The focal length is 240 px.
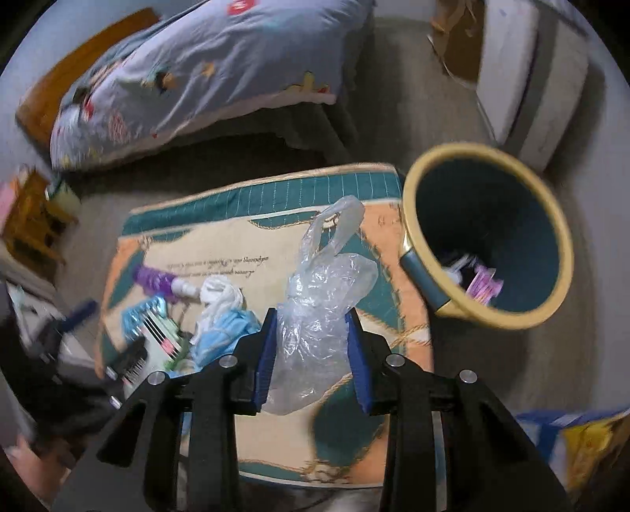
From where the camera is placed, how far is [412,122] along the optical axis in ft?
2.266

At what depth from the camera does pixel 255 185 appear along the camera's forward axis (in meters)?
0.347

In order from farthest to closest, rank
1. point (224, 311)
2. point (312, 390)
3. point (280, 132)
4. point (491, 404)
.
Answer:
point (280, 132) → point (224, 311) → point (312, 390) → point (491, 404)

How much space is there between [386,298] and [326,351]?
15.2 centimetres

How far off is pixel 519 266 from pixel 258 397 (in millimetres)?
437

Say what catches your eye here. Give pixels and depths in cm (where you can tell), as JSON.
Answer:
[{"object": "crumpled clear plastic bag", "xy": [323, 284]}, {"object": "yellow-rimmed bin", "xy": [473, 148], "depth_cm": 27.0}, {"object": "wooden stool", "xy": [32, 221]}]

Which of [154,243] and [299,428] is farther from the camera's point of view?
[154,243]

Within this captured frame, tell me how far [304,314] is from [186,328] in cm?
24.1

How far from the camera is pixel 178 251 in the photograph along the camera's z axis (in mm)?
331

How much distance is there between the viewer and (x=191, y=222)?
346 mm

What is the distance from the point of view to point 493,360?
36.6cm

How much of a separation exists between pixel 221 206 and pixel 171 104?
0.419m

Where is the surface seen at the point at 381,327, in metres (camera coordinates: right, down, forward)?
(0.070, 0.071, 0.232)

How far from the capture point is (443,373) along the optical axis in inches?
15.22

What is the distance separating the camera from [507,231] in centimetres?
32.1

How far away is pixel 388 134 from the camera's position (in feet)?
2.225

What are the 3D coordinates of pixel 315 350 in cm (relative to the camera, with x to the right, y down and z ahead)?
(0.2, 4.3, 10.8)

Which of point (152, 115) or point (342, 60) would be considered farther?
point (152, 115)
